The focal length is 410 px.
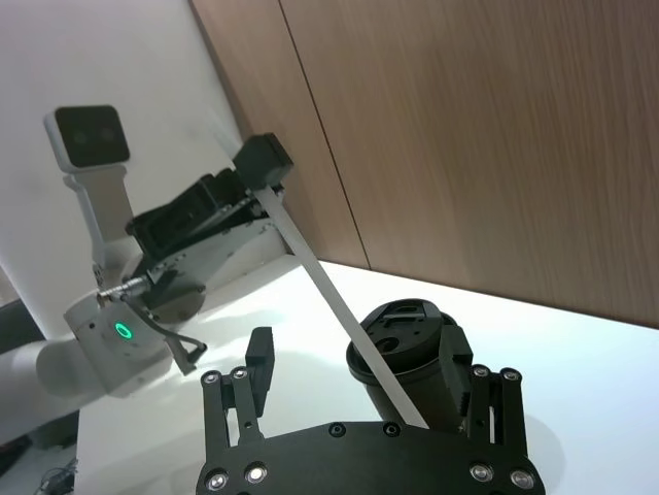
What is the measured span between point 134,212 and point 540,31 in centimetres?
77.1

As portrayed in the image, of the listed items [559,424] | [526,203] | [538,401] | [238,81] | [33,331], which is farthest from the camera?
[33,331]

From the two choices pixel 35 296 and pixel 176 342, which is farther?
pixel 35 296

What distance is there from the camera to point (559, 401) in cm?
32.7

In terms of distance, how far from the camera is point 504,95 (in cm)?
38.3

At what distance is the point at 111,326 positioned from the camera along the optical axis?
0.921 feet

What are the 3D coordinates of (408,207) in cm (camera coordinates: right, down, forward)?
(10.9, -5.7, 57.7)

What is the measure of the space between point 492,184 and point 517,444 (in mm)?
360

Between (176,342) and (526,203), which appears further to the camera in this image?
(526,203)

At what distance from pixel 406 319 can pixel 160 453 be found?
0.340 metres

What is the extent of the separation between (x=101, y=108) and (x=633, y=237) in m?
0.435

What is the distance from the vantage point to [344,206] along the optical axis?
712 mm

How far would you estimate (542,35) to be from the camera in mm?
332

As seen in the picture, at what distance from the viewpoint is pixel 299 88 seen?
658 mm

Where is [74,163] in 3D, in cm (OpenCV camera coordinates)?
(-17.0, -5.6, 26.5)

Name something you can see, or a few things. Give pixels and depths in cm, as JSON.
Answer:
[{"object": "black cup", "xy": [407, 330], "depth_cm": 30.0}]

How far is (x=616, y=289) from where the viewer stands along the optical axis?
1.244 feet

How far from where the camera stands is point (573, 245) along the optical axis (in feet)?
1.298
